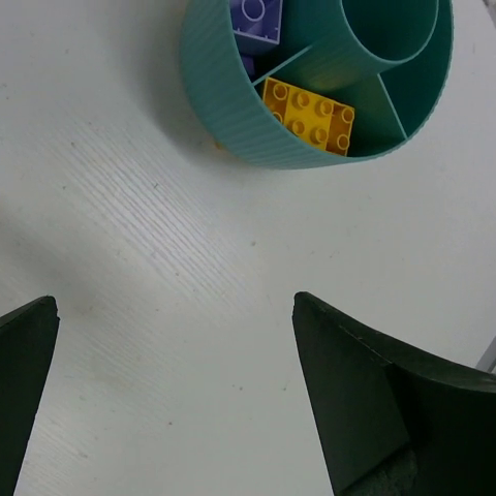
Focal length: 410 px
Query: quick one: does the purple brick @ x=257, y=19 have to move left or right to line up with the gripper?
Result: left
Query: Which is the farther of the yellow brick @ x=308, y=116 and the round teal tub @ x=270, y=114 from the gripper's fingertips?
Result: yellow brick
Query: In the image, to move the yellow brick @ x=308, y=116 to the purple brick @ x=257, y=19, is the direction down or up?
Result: up
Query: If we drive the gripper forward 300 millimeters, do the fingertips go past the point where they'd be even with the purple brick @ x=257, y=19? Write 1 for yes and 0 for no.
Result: 1
